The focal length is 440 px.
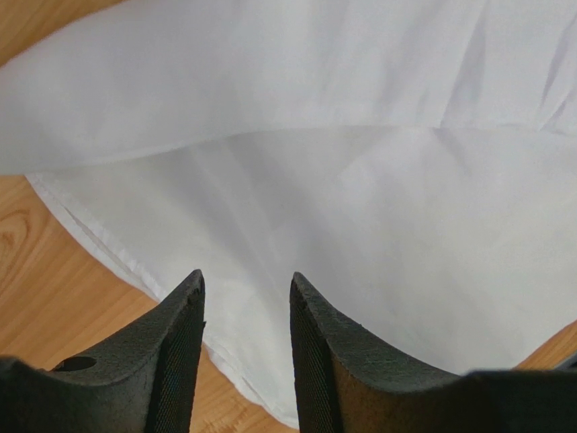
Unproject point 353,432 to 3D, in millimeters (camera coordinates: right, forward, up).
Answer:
(8, 54, -27)

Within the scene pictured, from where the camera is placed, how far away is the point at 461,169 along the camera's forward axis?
288 millimetres

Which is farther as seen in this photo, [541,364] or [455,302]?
[541,364]

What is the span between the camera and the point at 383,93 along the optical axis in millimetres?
257

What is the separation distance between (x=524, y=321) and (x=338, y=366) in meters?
0.333

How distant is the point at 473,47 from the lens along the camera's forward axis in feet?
0.856

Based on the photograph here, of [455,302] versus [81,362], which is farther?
[455,302]

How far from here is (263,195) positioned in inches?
10.25

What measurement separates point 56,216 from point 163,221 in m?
0.059

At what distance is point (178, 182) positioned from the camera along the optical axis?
24.4cm

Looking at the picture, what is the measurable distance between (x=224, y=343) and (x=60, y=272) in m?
0.114

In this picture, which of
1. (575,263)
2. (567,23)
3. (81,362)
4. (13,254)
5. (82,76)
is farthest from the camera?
(575,263)

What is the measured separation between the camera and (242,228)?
26.4cm

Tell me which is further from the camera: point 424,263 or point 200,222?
point 424,263

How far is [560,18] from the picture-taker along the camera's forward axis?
26.9 cm

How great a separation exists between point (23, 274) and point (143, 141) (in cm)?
10.6

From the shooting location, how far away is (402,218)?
0.290 meters

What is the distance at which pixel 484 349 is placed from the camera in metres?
0.354

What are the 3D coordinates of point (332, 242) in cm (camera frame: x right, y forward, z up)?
(2.7, 28.3, -1.7)

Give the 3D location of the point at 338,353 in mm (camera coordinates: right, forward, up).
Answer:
(9, 82, -26)

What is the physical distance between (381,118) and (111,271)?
0.183 m

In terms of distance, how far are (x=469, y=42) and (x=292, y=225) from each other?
145 millimetres

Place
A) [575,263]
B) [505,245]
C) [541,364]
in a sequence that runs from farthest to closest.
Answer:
[541,364]
[575,263]
[505,245]
